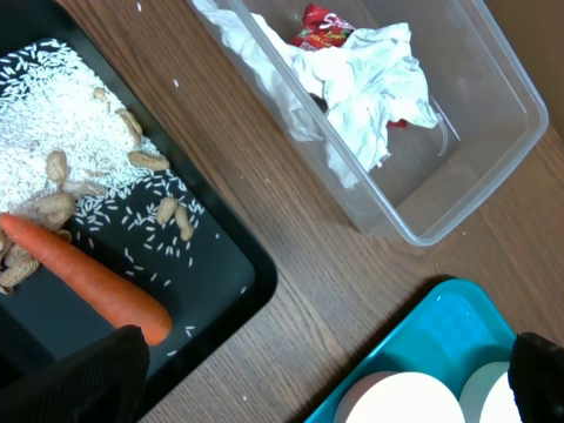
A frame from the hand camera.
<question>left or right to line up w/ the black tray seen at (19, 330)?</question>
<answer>Left</answer>
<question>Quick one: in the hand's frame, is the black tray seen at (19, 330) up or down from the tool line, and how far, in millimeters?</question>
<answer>Down 117 mm</answer>
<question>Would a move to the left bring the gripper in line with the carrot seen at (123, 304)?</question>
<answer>Yes</answer>
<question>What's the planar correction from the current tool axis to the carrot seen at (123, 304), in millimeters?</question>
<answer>Left 144 mm, down 101 mm</answer>
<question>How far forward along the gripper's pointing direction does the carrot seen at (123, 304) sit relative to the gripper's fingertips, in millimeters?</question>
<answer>138 mm</answer>
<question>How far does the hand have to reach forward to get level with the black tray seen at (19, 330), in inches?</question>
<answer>5.1 in</answer>
